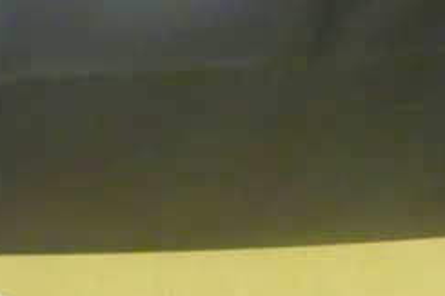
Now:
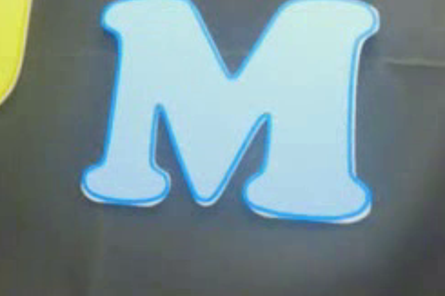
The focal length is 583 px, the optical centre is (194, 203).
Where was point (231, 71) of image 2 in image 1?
out of view
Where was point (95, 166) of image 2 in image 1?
out of view
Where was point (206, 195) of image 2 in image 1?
out of view
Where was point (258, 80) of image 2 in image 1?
out of view
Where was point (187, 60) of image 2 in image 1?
out of view
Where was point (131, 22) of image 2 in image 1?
out of view
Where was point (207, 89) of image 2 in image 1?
out of view
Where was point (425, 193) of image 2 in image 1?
out of view
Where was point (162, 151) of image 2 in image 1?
out of view
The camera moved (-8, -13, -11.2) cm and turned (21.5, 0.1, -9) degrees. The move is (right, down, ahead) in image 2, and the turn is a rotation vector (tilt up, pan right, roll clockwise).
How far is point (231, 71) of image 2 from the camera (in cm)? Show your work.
Same point in image 1: out of view, so can't triangulate
Depth by eye ≈ 73.9 cm
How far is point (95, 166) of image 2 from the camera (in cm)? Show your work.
Same point in image 1: out of view, so can't triangulate
Depth by eye ≈ 75.1 cm
